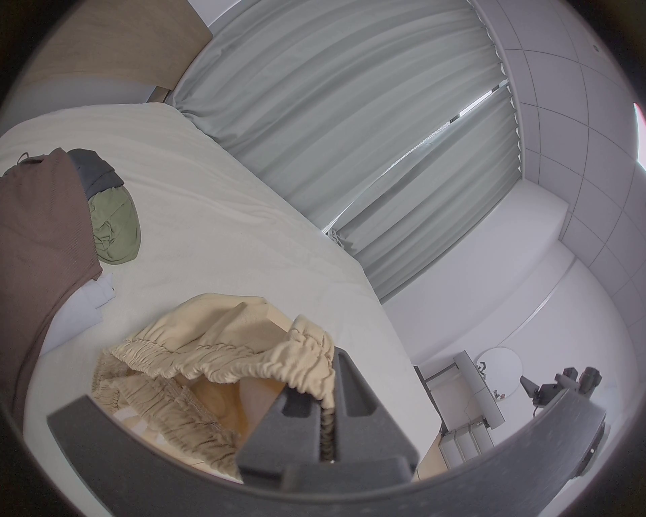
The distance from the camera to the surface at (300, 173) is 109.2 centimetres.
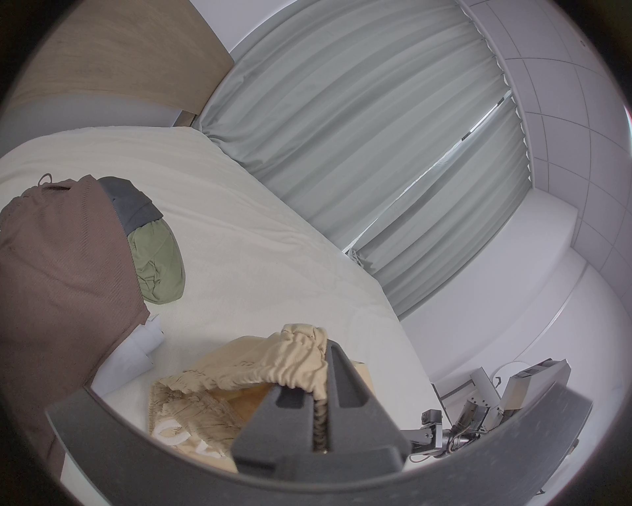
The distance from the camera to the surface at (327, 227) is 129.6 centimetres.
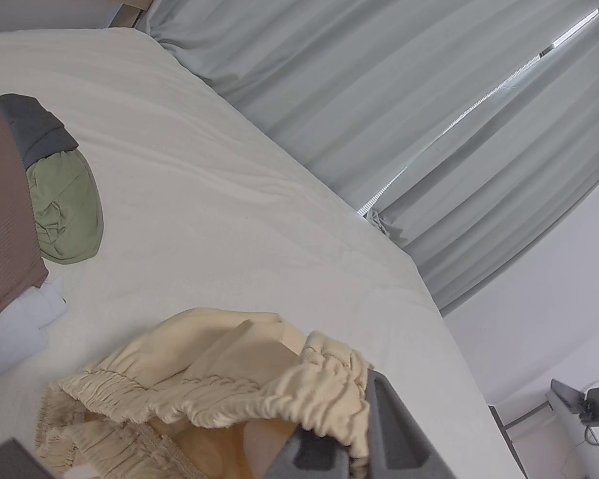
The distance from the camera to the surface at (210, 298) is 34.0 centimetres.
